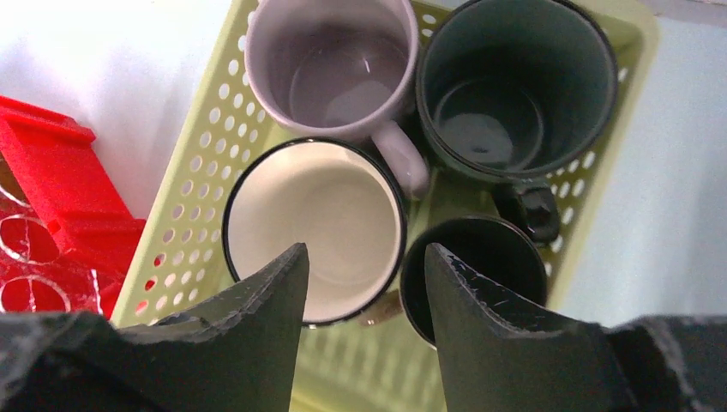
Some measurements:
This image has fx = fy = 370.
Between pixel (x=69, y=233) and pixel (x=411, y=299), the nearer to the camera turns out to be pixel (x=411, y=299).
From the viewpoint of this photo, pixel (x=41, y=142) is 9.7 inches away.
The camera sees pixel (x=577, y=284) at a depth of 9.6 inches.
